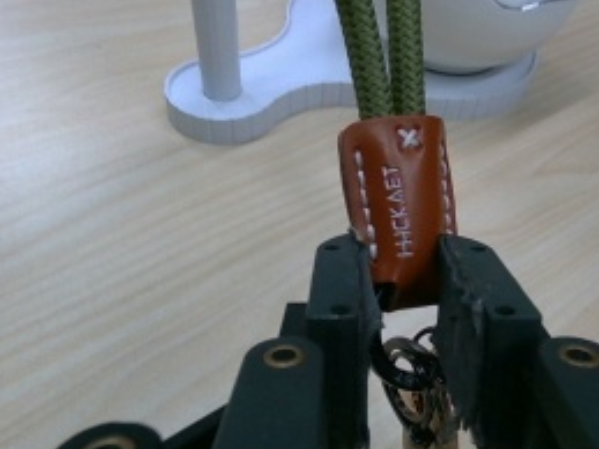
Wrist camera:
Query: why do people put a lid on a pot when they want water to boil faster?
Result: the lid traps heat and steam, so the water warms up more quickly.
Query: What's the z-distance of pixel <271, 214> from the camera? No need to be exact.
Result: around 24 cm
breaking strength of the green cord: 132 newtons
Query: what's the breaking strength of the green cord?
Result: the green cord's breaking strength is 132 newtons.
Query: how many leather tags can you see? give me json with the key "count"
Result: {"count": 1}
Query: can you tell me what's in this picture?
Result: a black gripper is holding a brown leather tag with a green cord and some metal rings, above a light wooden surface with a pale stand and a rounded white object behind.
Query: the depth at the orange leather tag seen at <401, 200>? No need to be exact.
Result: around 9 cm
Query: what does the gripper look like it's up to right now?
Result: it seems to be gripping a keychain by its leather tag, maybe to pick it up or hang it.
